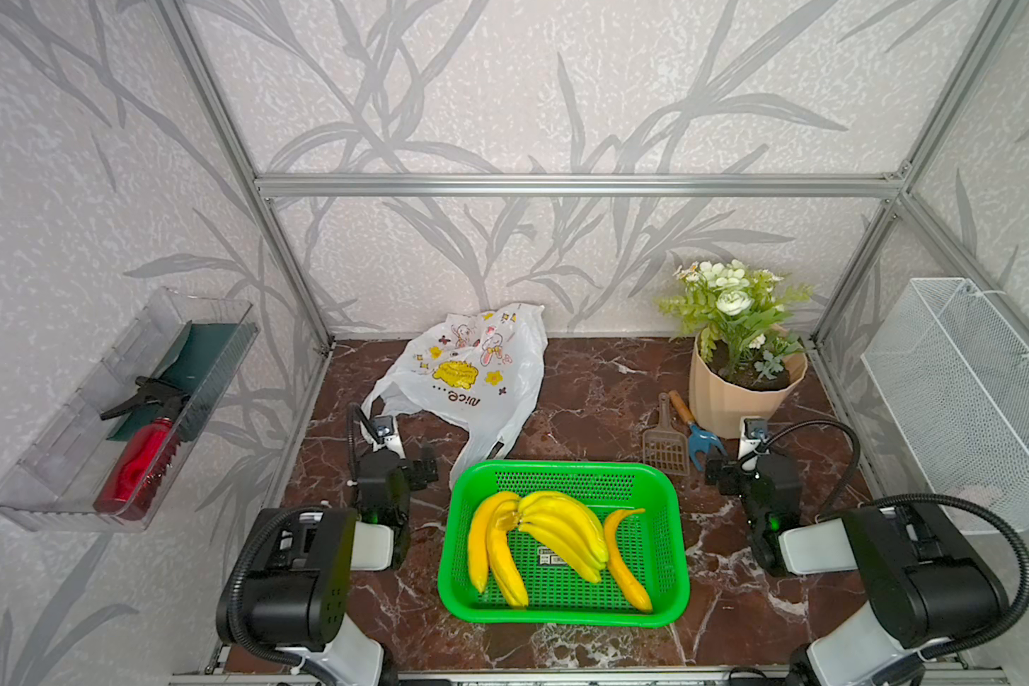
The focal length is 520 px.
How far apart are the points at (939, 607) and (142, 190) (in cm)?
105.8
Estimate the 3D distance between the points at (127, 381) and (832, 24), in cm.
112.8
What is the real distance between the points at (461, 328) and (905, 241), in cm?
91.0
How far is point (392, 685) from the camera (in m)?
0.673
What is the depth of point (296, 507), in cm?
96.9
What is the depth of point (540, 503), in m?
0.870
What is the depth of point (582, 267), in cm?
113.0
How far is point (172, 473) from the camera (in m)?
0.631
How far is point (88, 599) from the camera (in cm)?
64.5
